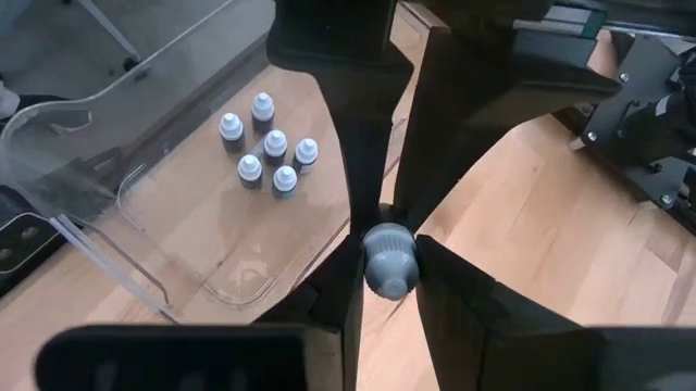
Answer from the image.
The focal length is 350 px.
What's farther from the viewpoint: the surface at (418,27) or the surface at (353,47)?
surface at (418,27)
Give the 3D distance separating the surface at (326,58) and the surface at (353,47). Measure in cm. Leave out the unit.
0.6
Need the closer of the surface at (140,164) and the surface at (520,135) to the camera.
surface at (140,164)
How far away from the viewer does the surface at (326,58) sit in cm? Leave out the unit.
7.2
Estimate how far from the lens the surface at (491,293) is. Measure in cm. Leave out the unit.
6.8
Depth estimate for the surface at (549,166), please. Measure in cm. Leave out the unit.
38.1
